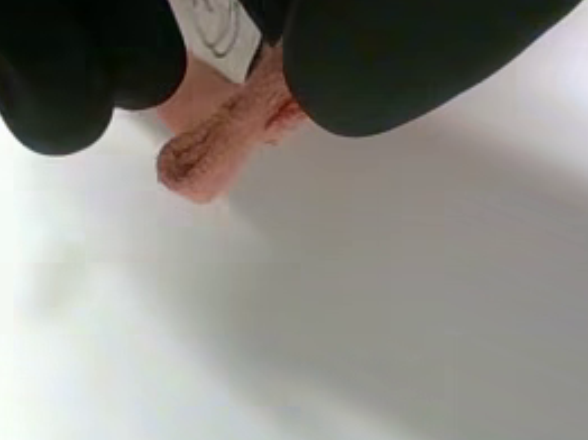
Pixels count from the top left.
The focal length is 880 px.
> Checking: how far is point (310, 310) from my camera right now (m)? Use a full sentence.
The camera is separated from point (310, 310) by 0.247 m.
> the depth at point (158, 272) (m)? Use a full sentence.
The camera is separated from point (158, 272) by 0.270 m.
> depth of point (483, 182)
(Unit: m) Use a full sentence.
Looking through the camera, point (483, 182) is about 0.239 m away.
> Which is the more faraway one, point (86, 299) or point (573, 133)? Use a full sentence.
From the camera's viewpoint, the farther of point (86, 299) and point (573, 133) is point (86, 299).
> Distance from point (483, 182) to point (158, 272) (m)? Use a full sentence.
The 3D distance between point (158, 272) and point (483, 182) comes to 0.099 m.
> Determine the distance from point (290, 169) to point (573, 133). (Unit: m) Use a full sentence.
The distance from point (290, 169) to point (573, 133) is 0.075 m.
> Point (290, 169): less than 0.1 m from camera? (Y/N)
N
